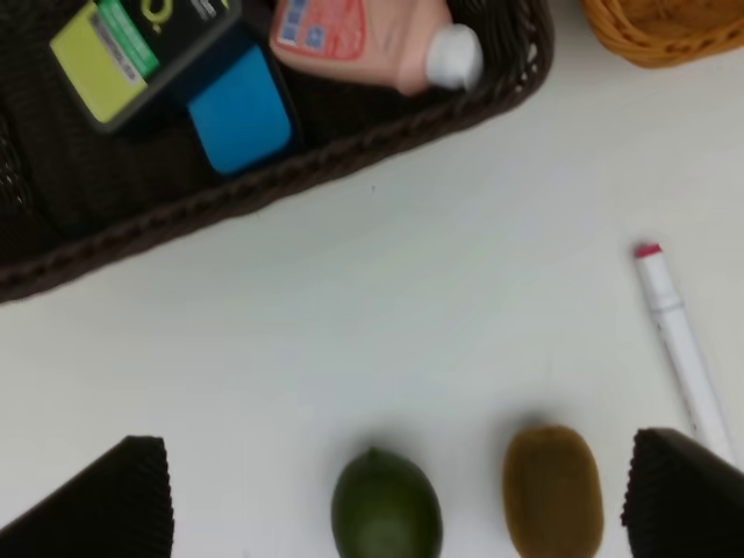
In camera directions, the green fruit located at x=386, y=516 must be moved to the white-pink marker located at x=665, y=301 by 6.2 inches to the right, 4.0 inches up and 2.4 inches forward.
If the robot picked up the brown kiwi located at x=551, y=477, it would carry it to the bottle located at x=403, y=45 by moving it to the left in the frame.
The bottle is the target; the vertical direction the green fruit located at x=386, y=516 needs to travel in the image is up.
